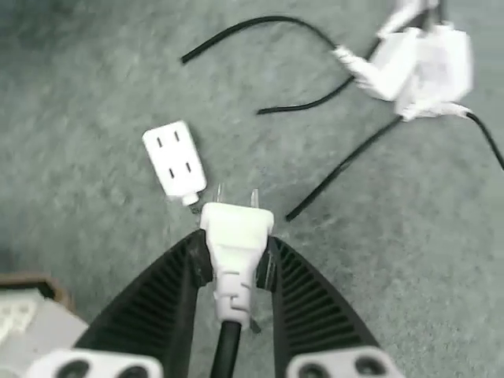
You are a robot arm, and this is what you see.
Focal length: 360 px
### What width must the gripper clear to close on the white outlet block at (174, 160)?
1.2 inches.

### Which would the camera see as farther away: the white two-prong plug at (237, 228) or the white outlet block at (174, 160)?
The white outlet block.

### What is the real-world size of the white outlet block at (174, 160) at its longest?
2.3 inches.

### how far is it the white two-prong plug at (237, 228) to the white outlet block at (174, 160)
5.1 inches.

